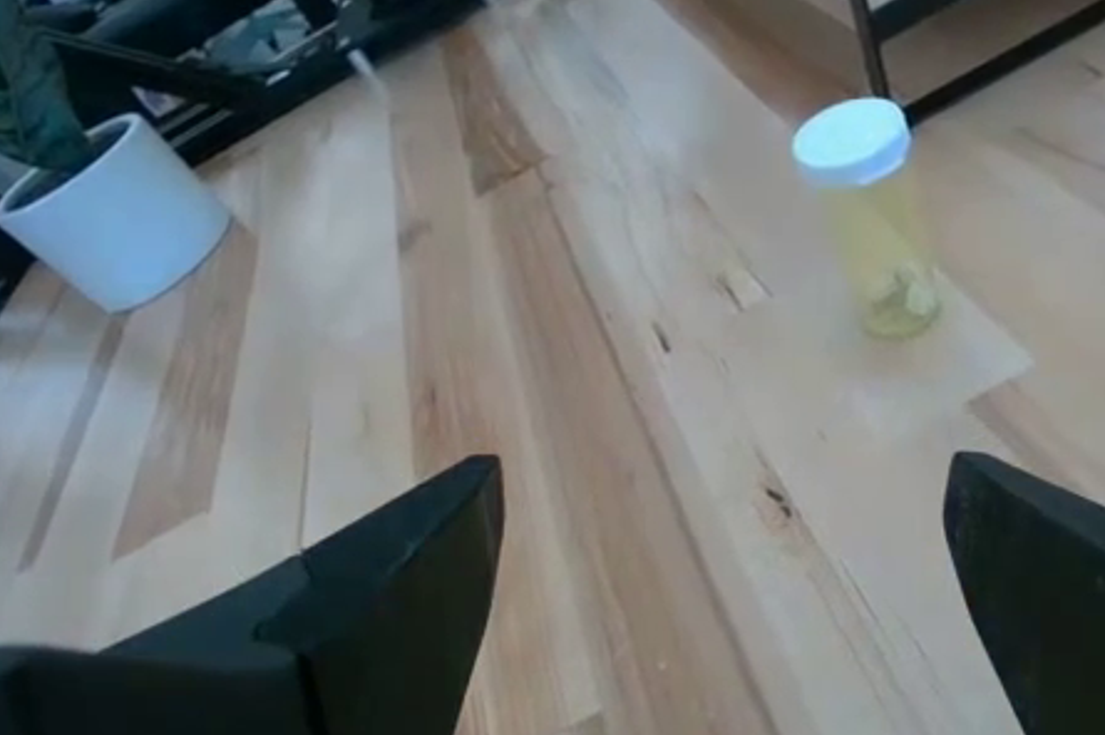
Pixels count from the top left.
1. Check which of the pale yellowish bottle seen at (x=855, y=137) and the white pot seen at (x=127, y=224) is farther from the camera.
white pot
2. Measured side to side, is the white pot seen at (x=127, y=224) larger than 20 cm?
no
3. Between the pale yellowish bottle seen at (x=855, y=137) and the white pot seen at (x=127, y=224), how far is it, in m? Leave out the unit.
0.425
